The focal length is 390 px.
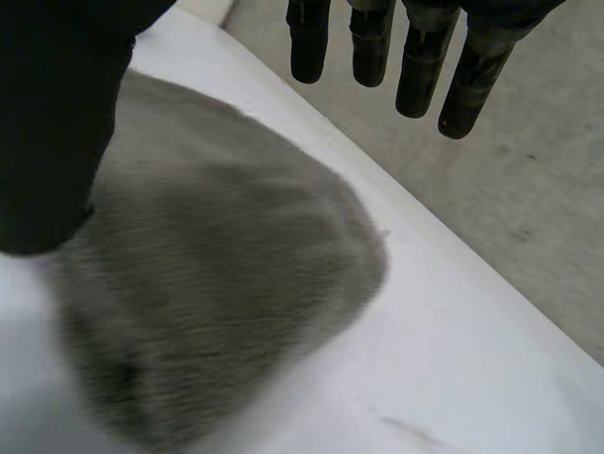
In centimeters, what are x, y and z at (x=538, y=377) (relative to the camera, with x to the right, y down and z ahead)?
(23.0, 14.6, 38.3)

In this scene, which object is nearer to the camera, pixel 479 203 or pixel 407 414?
pixel 407 414

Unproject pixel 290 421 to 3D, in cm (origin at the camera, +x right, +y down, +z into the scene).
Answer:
(-0.5, 8.7, 17.4)

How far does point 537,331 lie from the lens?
1.667 feet

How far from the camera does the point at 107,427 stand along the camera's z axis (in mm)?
133

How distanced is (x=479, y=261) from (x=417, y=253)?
0.229 meters

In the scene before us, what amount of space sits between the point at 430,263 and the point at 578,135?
0.332 m

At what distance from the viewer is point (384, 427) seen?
0.674ft

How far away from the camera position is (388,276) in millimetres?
356

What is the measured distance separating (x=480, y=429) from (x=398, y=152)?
0.538 meters

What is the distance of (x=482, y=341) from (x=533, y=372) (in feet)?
0.231

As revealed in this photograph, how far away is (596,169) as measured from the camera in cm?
56.5

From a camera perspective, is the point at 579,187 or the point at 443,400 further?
the point at 579,187

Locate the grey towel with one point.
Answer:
(217, 286)

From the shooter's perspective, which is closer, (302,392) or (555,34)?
(302,392)

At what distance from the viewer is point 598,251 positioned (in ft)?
1.879

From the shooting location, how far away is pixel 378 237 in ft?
1.382

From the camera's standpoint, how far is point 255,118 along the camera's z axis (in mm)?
497
